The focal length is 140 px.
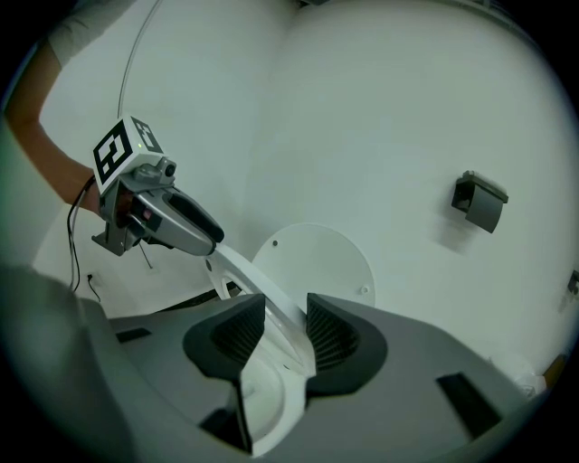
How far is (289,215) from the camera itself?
0.697 metres

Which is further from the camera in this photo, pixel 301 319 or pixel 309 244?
pixel 309 244

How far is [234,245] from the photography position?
97.3cm

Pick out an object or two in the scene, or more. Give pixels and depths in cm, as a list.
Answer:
- round wall plate [317,263]: 32.0 cm

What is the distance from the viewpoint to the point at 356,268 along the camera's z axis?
0.874 feet

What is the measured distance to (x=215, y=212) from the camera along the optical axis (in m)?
0.780

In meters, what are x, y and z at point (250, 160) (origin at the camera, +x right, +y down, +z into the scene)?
(-0.251, -0.455, 0.820)

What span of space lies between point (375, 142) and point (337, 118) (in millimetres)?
199

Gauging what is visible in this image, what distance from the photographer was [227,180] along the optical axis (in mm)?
772

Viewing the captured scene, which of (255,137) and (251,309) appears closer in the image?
(251,309)

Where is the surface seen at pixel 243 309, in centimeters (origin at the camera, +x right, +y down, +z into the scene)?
(-2.7, 4.8, 7.3)

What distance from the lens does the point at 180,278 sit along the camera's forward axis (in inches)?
26.70

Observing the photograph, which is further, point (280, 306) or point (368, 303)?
point (368, 303)

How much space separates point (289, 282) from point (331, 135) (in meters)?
0.604

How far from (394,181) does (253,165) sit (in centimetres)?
76.4

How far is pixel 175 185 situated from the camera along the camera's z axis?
0.544 m

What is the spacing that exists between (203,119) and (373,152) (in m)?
0.802

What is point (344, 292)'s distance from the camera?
0.908 ft
